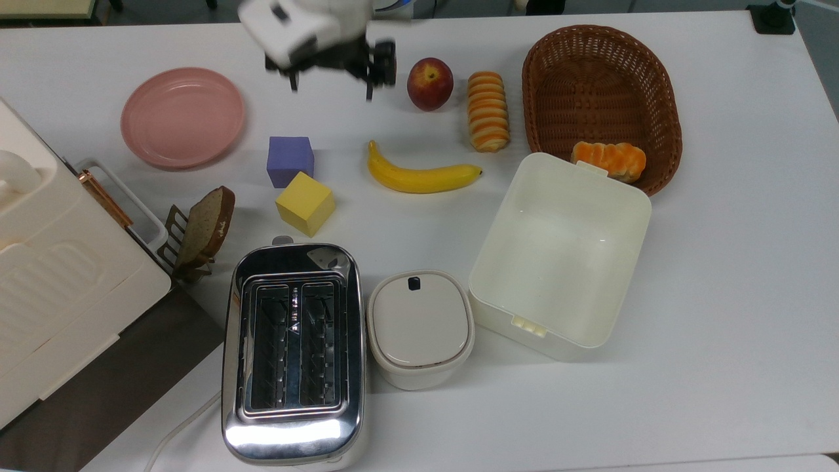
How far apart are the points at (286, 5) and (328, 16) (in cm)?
3.9
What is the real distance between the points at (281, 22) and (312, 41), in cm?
3.4
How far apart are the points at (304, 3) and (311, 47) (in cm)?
7.8
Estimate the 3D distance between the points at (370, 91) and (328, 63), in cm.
7.0
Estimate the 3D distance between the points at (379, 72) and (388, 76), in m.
0.021
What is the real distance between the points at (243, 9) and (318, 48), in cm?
8.7
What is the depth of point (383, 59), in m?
0.643
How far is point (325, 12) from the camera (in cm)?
52.0
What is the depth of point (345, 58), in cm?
60.9
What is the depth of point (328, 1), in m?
0.508
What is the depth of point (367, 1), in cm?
53.5
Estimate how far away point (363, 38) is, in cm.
60.9
